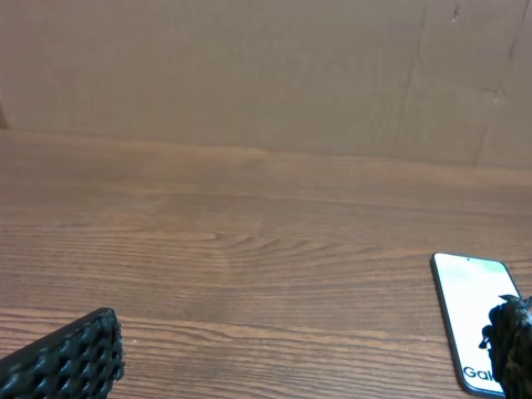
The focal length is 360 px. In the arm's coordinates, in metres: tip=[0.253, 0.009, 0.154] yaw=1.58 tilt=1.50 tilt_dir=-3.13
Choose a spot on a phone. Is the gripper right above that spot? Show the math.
Phone: pixel (468, 297)
Where the gripper would land: below the picture
Error right in the picture: about 0.175 m
Error up in the picture: about 0.178 m
Picture right, in the arm's axes = (cos(yaw), sin(yaw)) = (cos(1.58), sin(1.58)) = (-0.009, 1.000)
Picture up, in the arm's axes = (-sin(yaw), cos(yaw)) = (-1.000, -0.009)
Move = error right * picture right + error up * picture up = 0.175 * (-0.009, 1.000) + 0.178 * (-1.000, -0.009) = (-0.180, 0.173) m
Target = tip + move = (0.253, 0.009) + (-0.180, 0.173) = (0.073, 0.182) m
Distance to move = sqrt((-0.180)^2 + 0.173^2) = 0.250 m
Lined up (within 0.02 m)? 0.250 >= 0.02, so no
